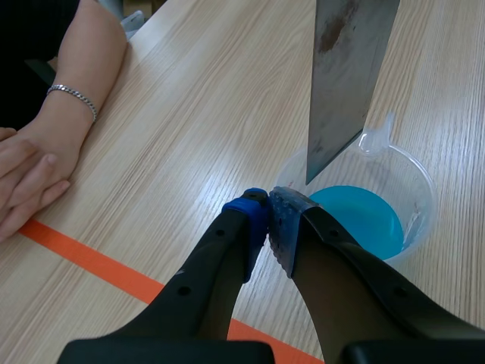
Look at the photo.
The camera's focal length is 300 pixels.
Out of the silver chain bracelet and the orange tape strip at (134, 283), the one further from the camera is the silver chain bracelet.
